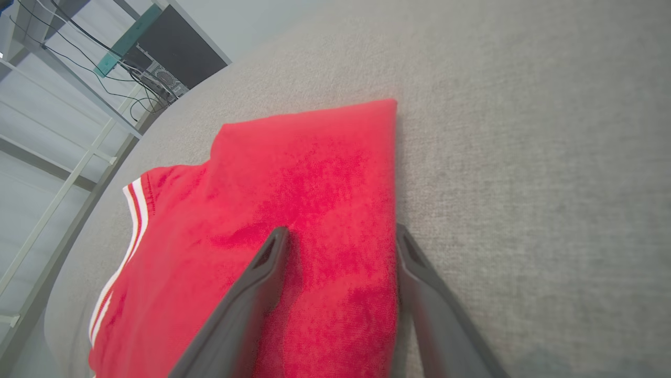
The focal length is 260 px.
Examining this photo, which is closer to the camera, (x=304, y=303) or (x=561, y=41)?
(x=304, y=303)

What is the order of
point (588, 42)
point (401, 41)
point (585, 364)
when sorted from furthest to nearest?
point (401, 41)
point (588, 42)
point (585, 364)

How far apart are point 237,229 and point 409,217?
77 mm

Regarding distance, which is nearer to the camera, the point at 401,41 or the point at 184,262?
the point at 184,262

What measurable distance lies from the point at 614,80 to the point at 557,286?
0.080 metres

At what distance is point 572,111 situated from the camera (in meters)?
0.092

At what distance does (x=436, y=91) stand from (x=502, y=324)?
0.107 metres

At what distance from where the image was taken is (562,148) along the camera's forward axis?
0.289ft

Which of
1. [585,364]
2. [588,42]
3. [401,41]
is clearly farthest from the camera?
[401,41]

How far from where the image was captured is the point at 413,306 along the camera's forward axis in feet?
0.246

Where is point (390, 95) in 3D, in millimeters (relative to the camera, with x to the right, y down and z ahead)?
(33, -54, 152)

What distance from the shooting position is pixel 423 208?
0.343 feet

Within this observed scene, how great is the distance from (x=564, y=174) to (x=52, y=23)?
1364 millimetres

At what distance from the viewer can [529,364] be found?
0.222 ft

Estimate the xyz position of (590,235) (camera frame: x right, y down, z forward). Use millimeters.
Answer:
(75, 14, 73)

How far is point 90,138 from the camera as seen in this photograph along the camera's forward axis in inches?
59.48

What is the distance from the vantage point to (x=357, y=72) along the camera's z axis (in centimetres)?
18.5

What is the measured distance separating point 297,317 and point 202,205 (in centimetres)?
9.2

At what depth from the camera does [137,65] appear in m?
0.945

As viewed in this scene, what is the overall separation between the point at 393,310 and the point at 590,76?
115 millimetres

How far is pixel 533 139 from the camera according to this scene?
9.5 centimetres

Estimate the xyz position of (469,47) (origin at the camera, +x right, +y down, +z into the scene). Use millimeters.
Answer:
(74, -77, 139)

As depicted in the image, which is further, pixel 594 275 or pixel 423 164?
pixel 423 164
